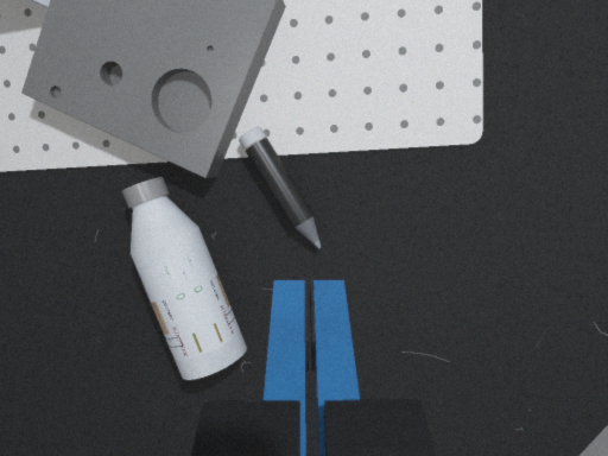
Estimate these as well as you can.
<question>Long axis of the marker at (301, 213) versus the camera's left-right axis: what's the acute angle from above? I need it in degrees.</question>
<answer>58°</answer>
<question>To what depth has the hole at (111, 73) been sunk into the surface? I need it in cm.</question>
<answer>1.3cm</answer>
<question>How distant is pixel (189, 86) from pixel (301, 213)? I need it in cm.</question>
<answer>12.0cm</answer>
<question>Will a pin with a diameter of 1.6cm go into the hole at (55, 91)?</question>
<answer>No</answer>
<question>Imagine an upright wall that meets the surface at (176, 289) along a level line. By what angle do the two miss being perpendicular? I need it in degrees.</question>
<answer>12°</answer>
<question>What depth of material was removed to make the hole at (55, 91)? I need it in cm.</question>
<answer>0.5cm</answer>
